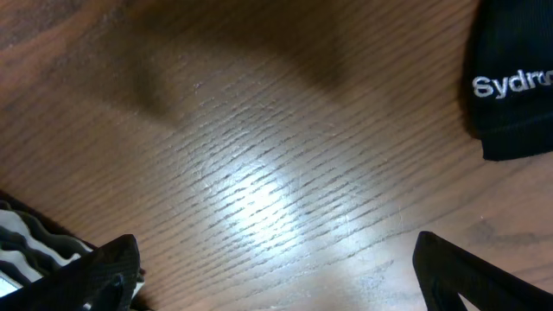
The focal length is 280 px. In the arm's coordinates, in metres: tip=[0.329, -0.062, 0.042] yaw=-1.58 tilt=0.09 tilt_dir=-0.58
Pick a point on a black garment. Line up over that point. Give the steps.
Black garment: pixel (510, 57)
Going straight down, the gripper lands at: (269, 186)
Gap right in the image ≈ 0.100 m
Gap up in the image ≈ 0.064 m
Image right, in the arm's axes = (cos(yaw), sin(yaw)) = (cos(-1.58), sin(-1.58)) = (-0.009, -1.000)
Image up, in the arm's axes = (-sin(yaw), cos(yaw)) = (1.000, -0.009)
Move = gap right × image right + gap up × image up = 0.100 × (-0.009, -1.000) + 0.064 × (1.000, -0.009) = (0.063, -0.101) m
New position = tip + move = (0.329, -0.062) + (0.063, -0.101) = (0.392, -0.163) m
Distance to move = √(0.063² + (-0.101)²) = 0.119 m
Lined up already (within 0.02 m)? 0.119 ≥ 0.02, so no
